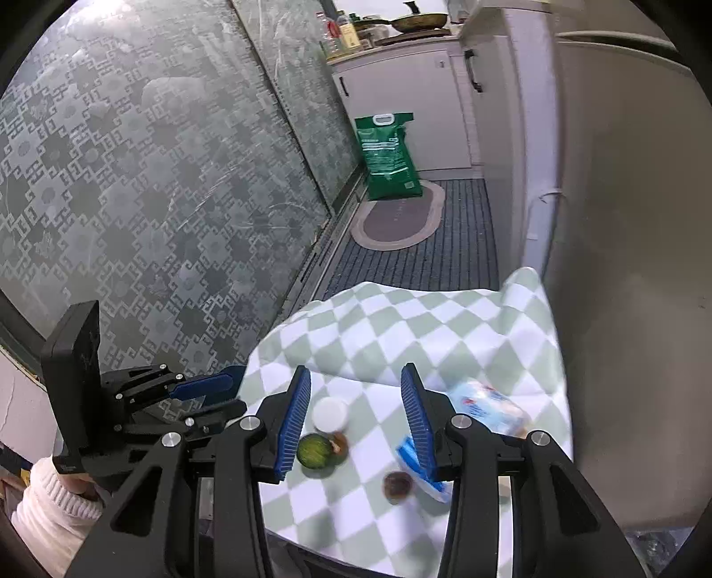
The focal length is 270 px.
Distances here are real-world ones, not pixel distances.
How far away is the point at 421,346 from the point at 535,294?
4.59 inches

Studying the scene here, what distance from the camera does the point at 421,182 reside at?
50.29 inches

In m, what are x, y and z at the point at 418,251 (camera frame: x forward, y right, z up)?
(0.961, 0.227, 0.174)

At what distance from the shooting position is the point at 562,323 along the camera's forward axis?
1.124ft

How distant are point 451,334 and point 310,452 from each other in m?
0.140

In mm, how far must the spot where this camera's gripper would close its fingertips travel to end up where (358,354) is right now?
97

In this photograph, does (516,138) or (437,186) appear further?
(437,186)

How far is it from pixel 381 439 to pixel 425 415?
0.384 ft

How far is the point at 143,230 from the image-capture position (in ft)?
1.284

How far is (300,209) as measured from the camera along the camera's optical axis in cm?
86.4

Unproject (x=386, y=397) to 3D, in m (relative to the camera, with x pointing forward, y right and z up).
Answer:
(0.202, 0.024, -0.076)

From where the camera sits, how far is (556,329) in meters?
0.367

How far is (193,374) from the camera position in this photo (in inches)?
20.11

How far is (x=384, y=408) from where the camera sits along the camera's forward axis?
0.197 metres

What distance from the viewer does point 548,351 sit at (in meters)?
0.166

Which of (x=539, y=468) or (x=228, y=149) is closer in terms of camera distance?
(x=539, y=468)

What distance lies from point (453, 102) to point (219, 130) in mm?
961

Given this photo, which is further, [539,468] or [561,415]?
[561,415]

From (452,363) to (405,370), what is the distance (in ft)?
0.297

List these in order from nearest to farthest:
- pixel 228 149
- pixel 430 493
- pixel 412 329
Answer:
1. pixel 430 493
2. pixel 412 329
3. pixel 228 149

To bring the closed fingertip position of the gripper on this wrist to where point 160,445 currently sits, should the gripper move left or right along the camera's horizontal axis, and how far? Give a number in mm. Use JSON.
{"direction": "left", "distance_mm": 61}

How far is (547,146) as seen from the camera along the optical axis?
27.7cm

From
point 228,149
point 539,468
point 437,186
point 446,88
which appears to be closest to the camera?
point 539,468

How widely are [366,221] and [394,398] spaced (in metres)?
1.073

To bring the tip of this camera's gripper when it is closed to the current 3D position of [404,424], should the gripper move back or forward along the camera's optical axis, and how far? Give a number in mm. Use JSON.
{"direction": "forward", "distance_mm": 54}

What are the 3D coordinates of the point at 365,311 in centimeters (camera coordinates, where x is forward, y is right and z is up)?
(26.6, 0.9, -1.2)

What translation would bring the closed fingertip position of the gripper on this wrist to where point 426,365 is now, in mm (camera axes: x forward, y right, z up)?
(68, 52, -13)
